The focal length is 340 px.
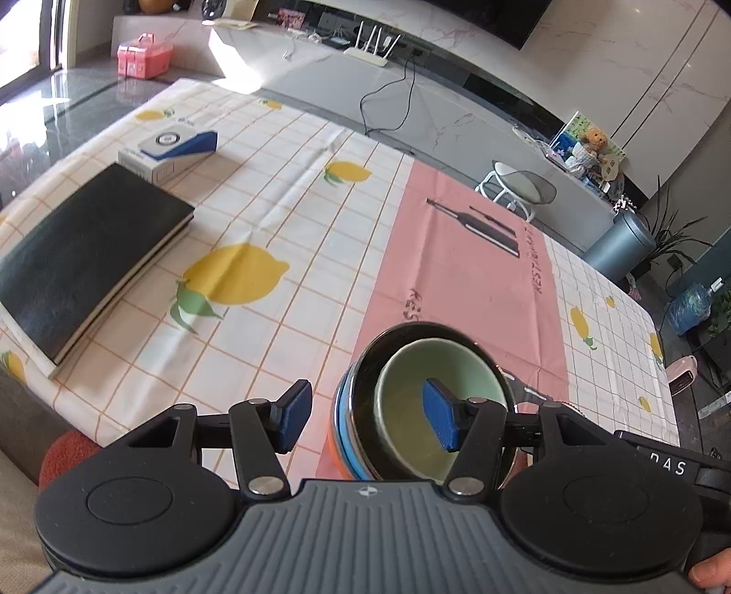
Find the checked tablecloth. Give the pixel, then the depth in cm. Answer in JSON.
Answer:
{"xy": [283, 192], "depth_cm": 39.0}

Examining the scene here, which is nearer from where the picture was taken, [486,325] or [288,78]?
[486,325]

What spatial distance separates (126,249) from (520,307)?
18.34 inches

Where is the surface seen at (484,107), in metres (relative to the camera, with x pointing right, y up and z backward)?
(0.600, 1.009, -1.450)

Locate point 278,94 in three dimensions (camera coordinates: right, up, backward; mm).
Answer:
(-429, 1034, -1402)

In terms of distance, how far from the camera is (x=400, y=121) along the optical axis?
140.4 centimetres

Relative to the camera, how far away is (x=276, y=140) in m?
0.45

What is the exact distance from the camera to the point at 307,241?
358 mm

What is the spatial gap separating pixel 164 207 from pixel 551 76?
1.77m

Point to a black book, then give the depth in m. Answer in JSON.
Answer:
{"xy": [87, 256], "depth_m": 0.226}

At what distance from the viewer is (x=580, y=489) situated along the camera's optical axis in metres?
0.05

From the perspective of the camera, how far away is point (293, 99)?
1.40 metres

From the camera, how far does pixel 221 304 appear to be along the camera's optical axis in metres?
0.28

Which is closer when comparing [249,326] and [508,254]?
[249,326]

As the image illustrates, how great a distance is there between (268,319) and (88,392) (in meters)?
0.17

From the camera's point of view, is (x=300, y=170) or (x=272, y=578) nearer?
(x=272, y=578)

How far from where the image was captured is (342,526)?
49 mm

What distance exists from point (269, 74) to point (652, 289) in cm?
277.1

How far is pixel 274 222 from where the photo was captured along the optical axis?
35.5cm

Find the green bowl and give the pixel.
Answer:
(405,404)
